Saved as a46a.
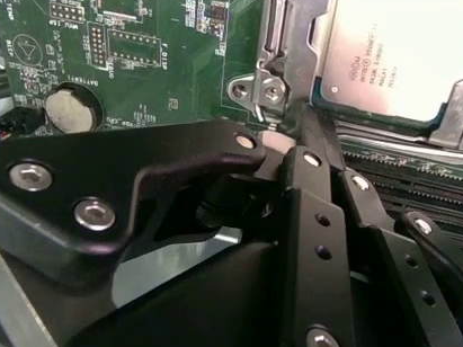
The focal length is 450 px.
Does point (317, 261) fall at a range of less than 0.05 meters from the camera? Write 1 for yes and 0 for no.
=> 0
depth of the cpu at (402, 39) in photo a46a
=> The camera is 0.127 meters from the cpu at (402, 39) in photo a46a.
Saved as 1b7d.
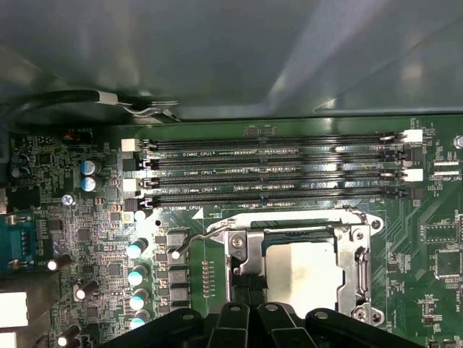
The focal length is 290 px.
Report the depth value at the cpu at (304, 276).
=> About 0.162 meters.
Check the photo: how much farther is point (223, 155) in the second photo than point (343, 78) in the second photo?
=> That's about 0.063 meters.
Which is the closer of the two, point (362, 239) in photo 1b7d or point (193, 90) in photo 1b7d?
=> Point (193, 90) in photo 1b7d, it seems.
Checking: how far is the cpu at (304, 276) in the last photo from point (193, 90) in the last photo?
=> Straight line: 0.116 meters.
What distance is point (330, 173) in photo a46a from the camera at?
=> 0.123 meters.
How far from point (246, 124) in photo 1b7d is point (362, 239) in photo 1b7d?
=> Best guess: 0.094 meters.
